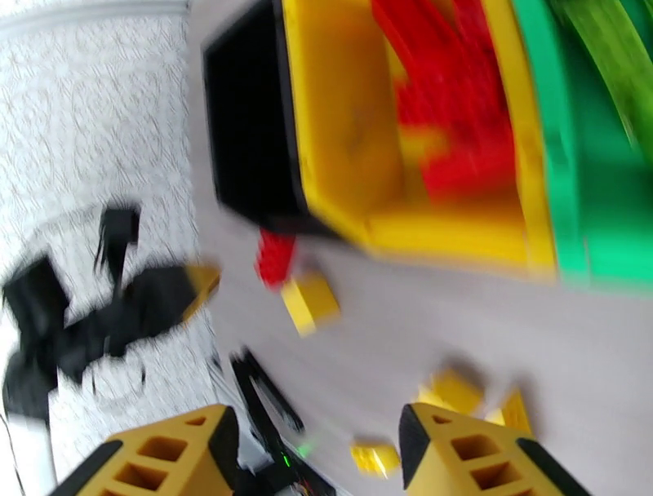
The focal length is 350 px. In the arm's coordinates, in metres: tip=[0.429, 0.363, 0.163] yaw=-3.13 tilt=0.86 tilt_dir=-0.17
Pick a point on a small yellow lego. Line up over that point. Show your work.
Small yellow lego: at (309, 300)
Spot straight below the gripper: (513, 279)
Gap right in the image ≈ -0.160 m
Gap up in the image ≈ -0.062 m
Image right, in the arm's axes = (cos(yaw), sin(yaw)) = (cos(-3.13), sin(-3.13)) = (-1.000, -0.012)
Image up, in the arm's axes = (-sin(yaw), cos(yaw)) = (0.012, -1.000)
Move = gap right × image right + gap up × image up = -0.160 × (-1.000, -0.012) + (-0.062) × (0.012, -1.000) = (0.159, 0.064) m
Target = tip + move = (0.429, 0.363) + (0.159, 0.064) = (0.588, 0.427) m
Length of the move = √(0.159² + 0.064²) = 0.171 m
Lined up to begin with (within 0.02 m)? 0.171 ≥ 0.02, so no
